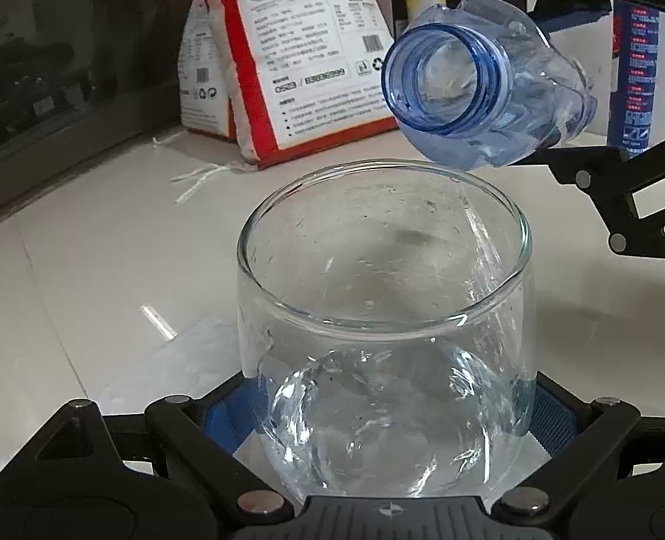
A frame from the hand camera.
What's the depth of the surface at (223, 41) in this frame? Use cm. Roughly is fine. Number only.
48
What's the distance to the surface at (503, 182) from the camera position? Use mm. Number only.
406
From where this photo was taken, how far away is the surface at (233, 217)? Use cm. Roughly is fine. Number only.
43
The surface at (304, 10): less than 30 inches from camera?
yes
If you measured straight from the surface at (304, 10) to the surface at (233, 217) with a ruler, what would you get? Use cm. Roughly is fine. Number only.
25
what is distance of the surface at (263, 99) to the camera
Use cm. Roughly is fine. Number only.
47
